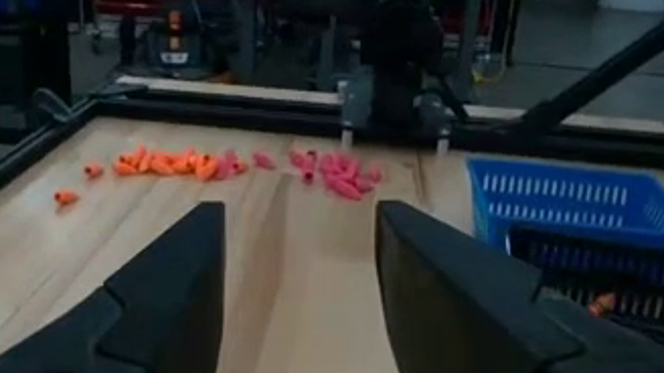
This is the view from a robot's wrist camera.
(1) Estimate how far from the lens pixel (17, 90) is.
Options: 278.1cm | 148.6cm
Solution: 278.1cm
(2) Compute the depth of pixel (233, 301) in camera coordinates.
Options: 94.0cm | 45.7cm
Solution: 45.7cm
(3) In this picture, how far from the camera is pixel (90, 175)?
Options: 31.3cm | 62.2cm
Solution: 62.2cm
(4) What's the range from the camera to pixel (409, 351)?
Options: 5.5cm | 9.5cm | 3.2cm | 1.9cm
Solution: 9.5cm
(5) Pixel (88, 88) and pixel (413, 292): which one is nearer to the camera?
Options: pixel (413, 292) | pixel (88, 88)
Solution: pixel (413, 292)
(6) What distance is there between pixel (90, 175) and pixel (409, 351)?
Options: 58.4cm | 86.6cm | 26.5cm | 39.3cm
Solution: 58.4cm
